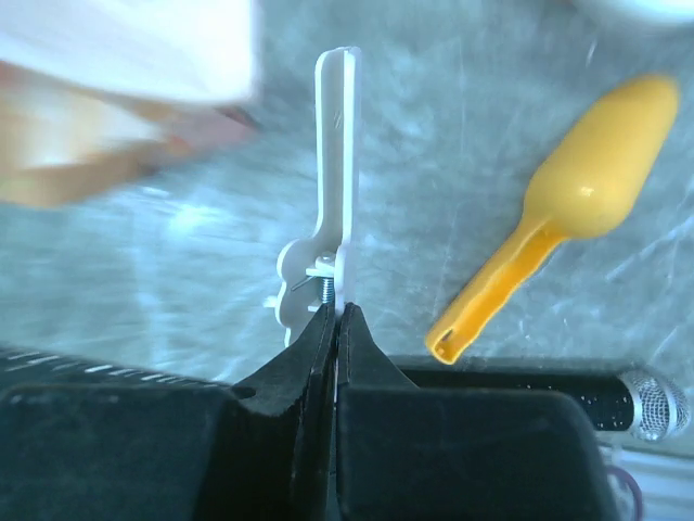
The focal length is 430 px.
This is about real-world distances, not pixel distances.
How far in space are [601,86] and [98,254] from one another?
350 mm

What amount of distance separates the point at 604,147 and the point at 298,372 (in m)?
0.252

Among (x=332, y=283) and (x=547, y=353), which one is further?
(x=547, y=353)

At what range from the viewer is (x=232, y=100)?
144mm

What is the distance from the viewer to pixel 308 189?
280 mm

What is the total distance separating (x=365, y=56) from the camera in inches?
10.21

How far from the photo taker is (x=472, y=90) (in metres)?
0.269

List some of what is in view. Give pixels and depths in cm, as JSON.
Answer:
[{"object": "white clip", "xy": [336, 163], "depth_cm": 13.5}]

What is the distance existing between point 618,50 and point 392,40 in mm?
145

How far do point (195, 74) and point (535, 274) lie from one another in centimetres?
25.9

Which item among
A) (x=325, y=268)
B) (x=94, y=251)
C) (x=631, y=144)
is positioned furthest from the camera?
(x=94, y=251)

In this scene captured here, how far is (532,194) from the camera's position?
27.9cm

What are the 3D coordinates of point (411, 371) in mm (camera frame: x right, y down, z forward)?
(41, 83, 310)

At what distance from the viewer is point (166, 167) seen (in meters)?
0.272

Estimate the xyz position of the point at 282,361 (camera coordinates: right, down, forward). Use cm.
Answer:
(-1.6, 2.2, 9.1)

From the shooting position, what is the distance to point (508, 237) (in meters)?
0.298

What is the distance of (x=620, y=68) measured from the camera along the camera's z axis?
270mm

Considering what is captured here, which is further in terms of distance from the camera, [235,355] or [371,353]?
[235,355]
